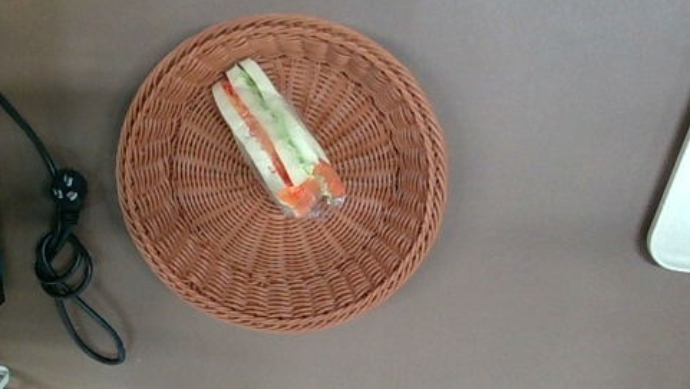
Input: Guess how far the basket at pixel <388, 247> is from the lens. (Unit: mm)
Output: 530 mm
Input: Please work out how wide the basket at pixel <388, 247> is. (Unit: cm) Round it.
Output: 29 cm
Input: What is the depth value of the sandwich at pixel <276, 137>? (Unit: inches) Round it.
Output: 17 in
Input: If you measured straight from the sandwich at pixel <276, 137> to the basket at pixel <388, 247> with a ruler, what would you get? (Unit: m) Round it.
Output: 0.17 m
